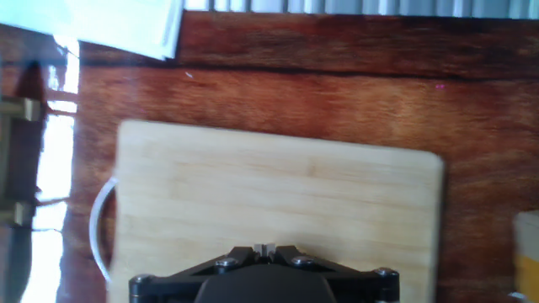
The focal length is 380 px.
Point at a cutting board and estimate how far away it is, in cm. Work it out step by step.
Position in the image: (221, 189)
Edge pixels: (117, 211), (438, 231)
Size in pixels = √((438 - 117)² + (231 - 211)²) = 322 px
True size ≈ 33.6 cm
Distance = focal length × true size / size in pixels = 380 × 33.6 / 322 = 39.7 cm
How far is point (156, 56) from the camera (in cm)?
41.1
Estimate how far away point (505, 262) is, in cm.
41.0
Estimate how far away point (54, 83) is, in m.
0.417
